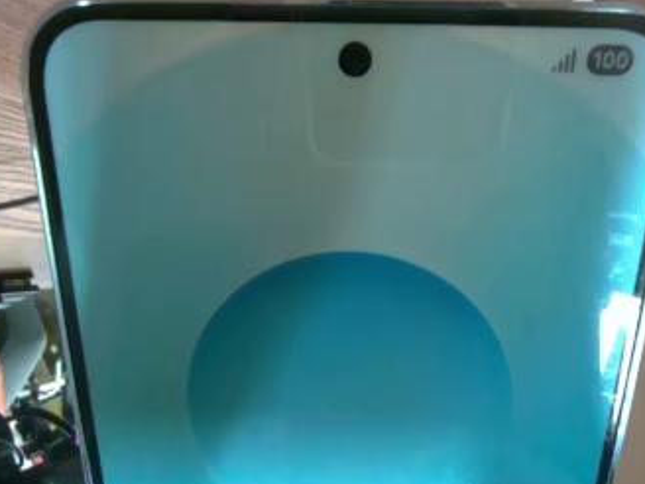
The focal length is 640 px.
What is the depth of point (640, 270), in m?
0.073
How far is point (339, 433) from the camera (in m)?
0.082
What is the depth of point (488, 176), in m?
0.071
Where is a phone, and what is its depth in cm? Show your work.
Location: (358, 180)
Opposite edges: (63, 335), (642, 335)
Size in the image = 642 - 63 = 579 px
Physical size ≈ 7.0 cm
Distance = focal length × physical size / size in the image = 640 × 7.0 / 579 = 7.7 cm
